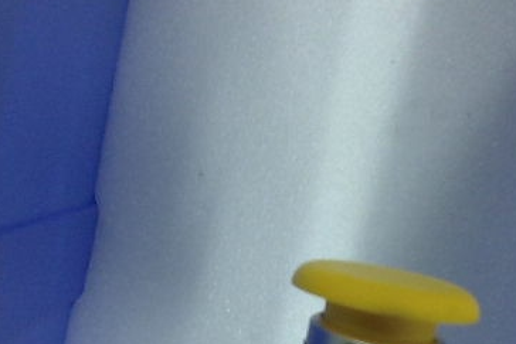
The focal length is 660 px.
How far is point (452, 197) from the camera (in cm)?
23.0
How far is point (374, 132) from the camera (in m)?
0.226
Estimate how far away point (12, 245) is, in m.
0.158
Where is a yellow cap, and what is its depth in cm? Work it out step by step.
Location: (379, 305)
Edge pixels: (302, 290), (471, 323)
Size in pixels = sqrt((471 - 302)^2 + (323 - 290)^2) = 172 px
Physical size ≈ 3.5 cm
Depth = focal length * physical size / size in pixels = 660 * 3.5 / 172 = 13.4 cm
